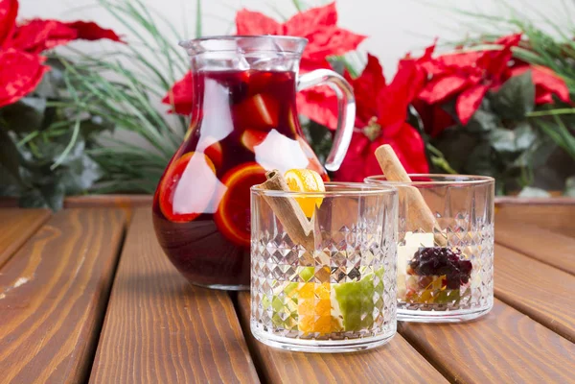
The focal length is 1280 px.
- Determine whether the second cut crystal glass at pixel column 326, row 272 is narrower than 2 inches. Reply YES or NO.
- NO
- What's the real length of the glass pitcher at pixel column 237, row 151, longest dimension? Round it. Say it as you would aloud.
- eight inches
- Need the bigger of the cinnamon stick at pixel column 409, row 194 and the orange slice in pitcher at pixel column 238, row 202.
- the cinnamon stick
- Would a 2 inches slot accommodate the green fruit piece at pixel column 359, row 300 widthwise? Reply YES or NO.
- YES
